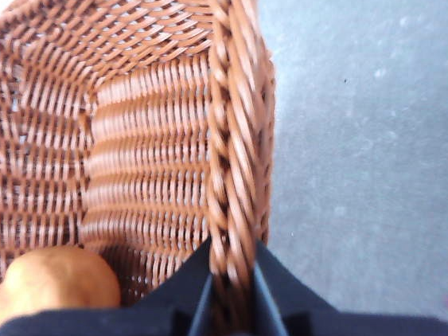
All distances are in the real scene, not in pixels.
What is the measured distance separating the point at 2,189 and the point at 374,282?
303 millimetres

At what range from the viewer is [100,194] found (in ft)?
0.730

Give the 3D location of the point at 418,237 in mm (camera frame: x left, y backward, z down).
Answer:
(-179, -327, 64)

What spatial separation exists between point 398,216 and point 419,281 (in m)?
0.062

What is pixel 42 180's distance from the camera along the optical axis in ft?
0.738

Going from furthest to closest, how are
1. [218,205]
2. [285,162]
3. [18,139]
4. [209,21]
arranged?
[285,162] → [18,139] → [209,21] → [218,205]

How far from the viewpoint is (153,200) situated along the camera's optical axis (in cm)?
18.8

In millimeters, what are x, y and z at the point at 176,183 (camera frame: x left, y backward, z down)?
(24, -183, 8)

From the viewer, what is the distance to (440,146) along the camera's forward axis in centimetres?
35.7

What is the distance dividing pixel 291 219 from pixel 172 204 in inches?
9.19

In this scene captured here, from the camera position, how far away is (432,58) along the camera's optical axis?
0.408 meters

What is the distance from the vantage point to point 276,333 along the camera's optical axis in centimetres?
8.2

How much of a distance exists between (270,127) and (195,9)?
7.6cm

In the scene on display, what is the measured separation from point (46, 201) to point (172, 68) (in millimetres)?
113

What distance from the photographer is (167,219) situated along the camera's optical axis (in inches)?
7.05

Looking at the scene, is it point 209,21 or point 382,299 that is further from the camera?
point 382,299

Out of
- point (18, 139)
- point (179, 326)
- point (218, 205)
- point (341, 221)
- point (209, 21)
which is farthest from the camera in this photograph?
point (341, 221)

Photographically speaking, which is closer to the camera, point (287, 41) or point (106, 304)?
point (106, 304)

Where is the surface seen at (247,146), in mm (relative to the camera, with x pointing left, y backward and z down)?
(-7, -98, -6)

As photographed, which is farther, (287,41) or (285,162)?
(287,41)

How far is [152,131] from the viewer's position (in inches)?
8.24

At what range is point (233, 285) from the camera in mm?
94

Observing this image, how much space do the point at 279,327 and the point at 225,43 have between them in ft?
0.252
